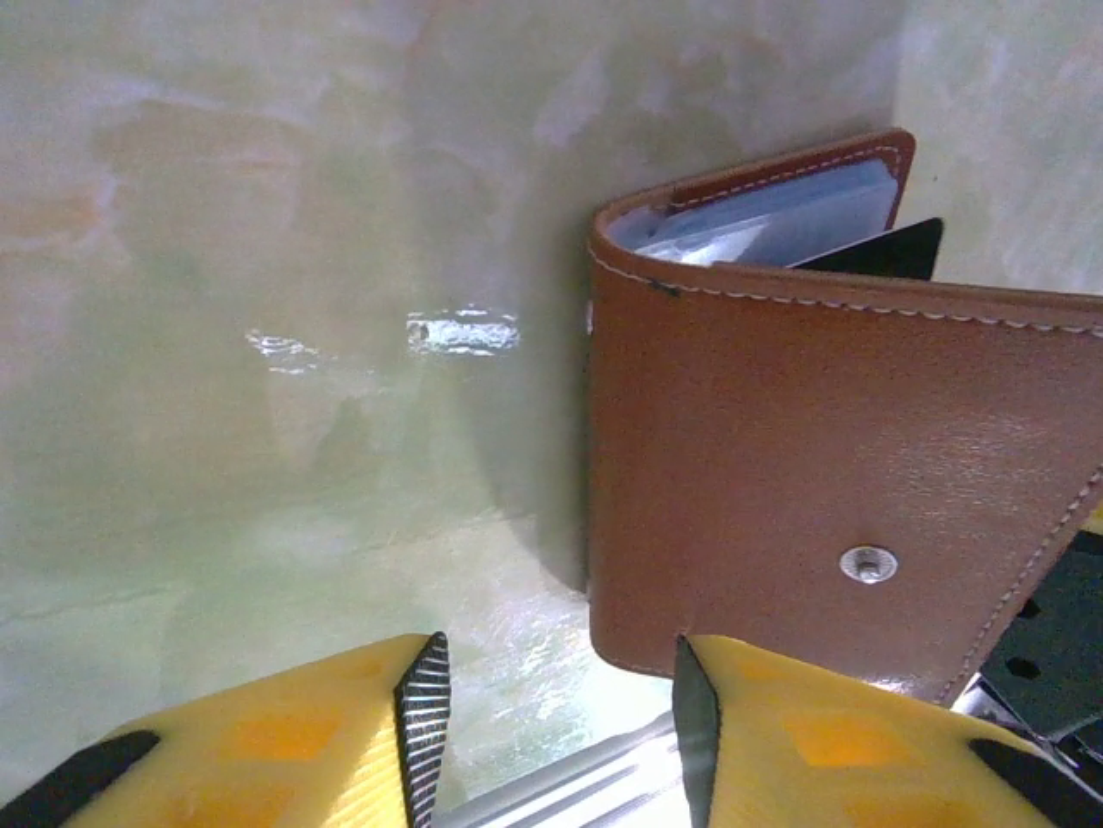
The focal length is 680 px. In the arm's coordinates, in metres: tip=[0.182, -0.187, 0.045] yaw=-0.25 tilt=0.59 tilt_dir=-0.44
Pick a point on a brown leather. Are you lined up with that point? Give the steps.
Brown leather: at (786, 418)
Where the gripper would land: (447, 480)
Error right in the image ~ 0.039 m
Error up in the image ~ 0.020 m
Image right, in the arm's axes = (cos(yaw), sin(yaw)) = (cos(-0.25), sin(-0.25)) = (0.969, -0.247)
Image up, in the arm's axes = (-sin(yaw), cos(yaw)) = (0.247, 0.969)
Move = error right * image right + error up * image up = 0.039 * (0.969, -0.247) + 0.020 * (0.247, 0.969) = (0.043, 0.010) m
Target = tip + move = (0.182, -0.187) + (0.043, 0.010) = (0.225, -0.177) m
Length of the move = sqrt(0.043**2 + 0.010**2) = 0.044 m
Lined up (within 0.02 m)? 0.044 >= 0.02, so no
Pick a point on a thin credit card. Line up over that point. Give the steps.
Thin credit card: at (902, 254)
Where the gripper would land: (447, 480)
Error right in the image ~ 0.083 m
Error up in the image ~ 0.031 m
Image right, in the arm's axes = (cos(yaw), sin(yaw)) = (cos(-0.25), sin(-0.25)) = (0.969, -0.247)
Image up, in the arm's axes = (-sin(yaw), cos(yaw)) = (0.247, 0.969)
Move = error right * image right + error up * image up = 0.083 * (0.969, -0.247) + 0.031 * (0.247, 0.969) = (0.088, 0.010) m
Target = tip + move = (0.182, -0.187) + (0.088, 0.010) = (0.270, -0.177) m
Length of the move = sqrt(0.088**2 + 0.010**2) = 0.089 m
Lined up already (within 0.02 m)? 0.089 >= 0.02, so no
